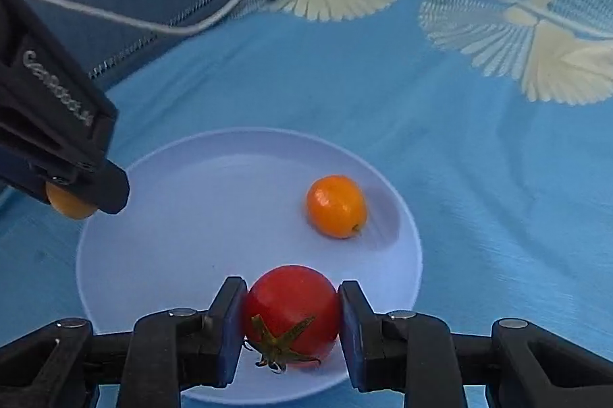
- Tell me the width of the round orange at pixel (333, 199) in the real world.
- Looks like 3cm.
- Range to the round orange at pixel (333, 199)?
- Its depth is about 29cm.
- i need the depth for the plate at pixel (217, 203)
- It's 32cm away.
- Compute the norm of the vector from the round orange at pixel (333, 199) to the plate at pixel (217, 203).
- Approximately 8cm.
